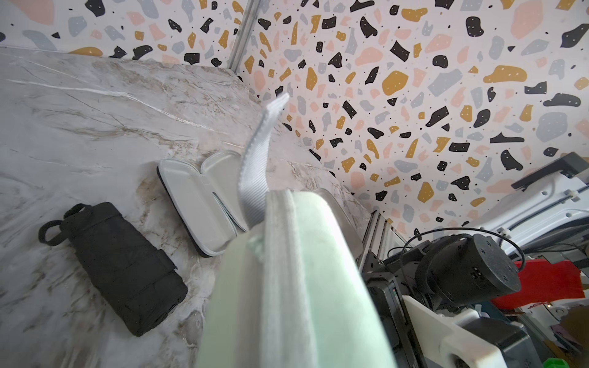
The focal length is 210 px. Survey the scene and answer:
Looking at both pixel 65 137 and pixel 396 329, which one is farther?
pixel 65 137

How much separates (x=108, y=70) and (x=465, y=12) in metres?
0.805

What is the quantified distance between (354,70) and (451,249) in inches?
21.99

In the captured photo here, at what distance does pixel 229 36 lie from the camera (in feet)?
2.250

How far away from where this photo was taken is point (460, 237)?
0.270 metres

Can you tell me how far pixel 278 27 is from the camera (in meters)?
0.667

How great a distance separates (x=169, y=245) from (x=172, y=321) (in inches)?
3.77

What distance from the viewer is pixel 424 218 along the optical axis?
680mm

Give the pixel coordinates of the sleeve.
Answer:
(303, 287)

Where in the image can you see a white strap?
(258, 159)

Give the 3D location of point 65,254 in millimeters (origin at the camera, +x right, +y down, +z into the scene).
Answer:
(-259, 68, 237)

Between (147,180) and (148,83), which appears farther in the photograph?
(148,83)

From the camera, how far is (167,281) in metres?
0.246

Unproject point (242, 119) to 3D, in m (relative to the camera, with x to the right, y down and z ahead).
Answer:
(-0.140, -0.194, 0.599)

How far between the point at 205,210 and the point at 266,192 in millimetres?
316

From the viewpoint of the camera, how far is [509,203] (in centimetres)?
31.4

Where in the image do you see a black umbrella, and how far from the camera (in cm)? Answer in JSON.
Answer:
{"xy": [117, 267], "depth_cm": 22.9}

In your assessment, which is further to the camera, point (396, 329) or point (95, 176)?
point (95, 176)

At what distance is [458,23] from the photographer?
1.619 ft

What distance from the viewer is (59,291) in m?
0.218
